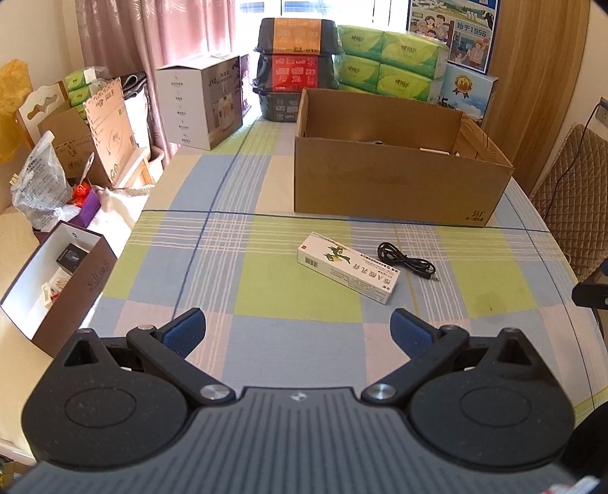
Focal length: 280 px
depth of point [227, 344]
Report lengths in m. Approximately 0.283 meters
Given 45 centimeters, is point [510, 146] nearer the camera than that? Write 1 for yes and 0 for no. 0
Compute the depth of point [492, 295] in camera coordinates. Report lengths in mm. Approximately 329 millimeters
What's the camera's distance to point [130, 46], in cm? Approximately 112.6 centimeters
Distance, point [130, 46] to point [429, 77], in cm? Approximately 160.4 centimeters
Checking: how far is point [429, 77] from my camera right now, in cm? Approximately 47.8 centimeters
